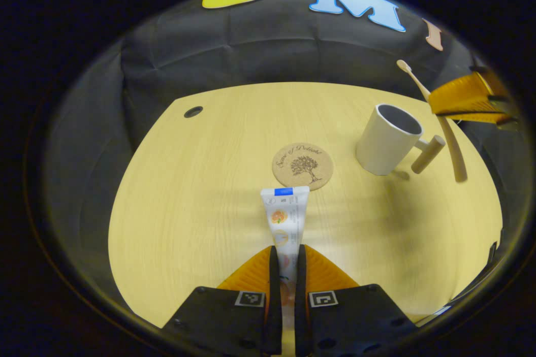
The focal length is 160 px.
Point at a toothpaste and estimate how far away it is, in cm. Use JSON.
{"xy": [284, 200], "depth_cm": 13.8}
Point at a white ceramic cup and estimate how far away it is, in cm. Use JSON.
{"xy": [392, 132], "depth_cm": 16.6}
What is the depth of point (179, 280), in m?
0.141
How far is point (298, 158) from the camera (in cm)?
26.2
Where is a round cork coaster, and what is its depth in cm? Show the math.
Position in the image: (302, 164)
Edges: (272, 161), (332, 170)
Size in pixels = √((332 - 272)² + (170 - 161)²) = 61 px
Real size ≈ 9.7 cm
Distance = focal length · real size / size in pixels = 160 · 9.7 / 61 = 25.4 cm
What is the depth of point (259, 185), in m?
0.233
